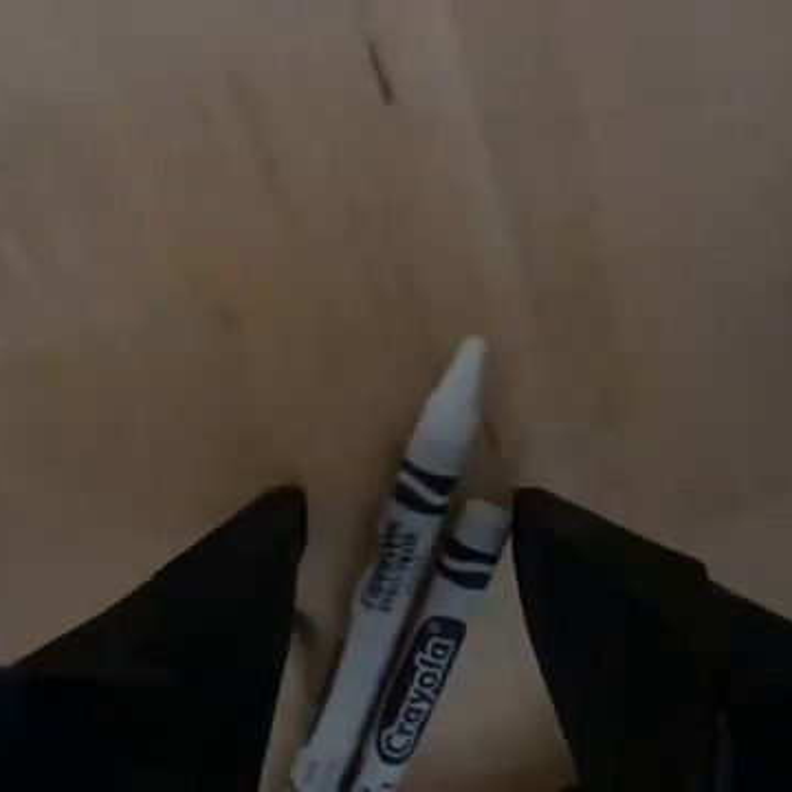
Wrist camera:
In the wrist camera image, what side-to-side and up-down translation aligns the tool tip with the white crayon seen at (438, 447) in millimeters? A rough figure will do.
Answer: 3 mm right and 13 mm up
